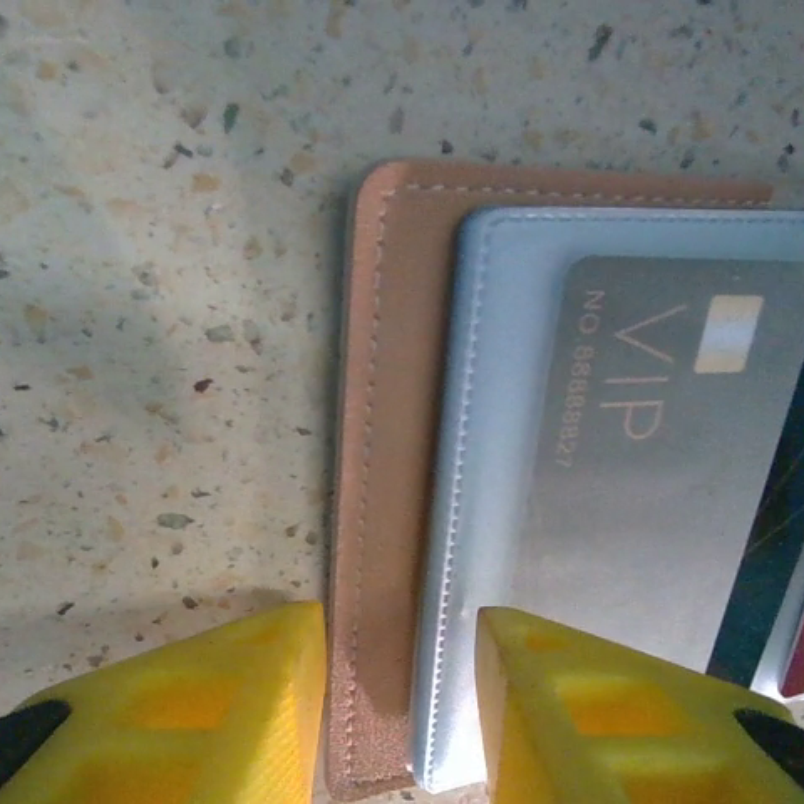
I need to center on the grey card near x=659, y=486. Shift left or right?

right

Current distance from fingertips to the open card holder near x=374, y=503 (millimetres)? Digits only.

21

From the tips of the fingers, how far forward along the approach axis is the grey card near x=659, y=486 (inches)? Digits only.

0.6

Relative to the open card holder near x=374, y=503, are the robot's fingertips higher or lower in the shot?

lower

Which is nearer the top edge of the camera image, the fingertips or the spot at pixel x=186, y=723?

the fingertips

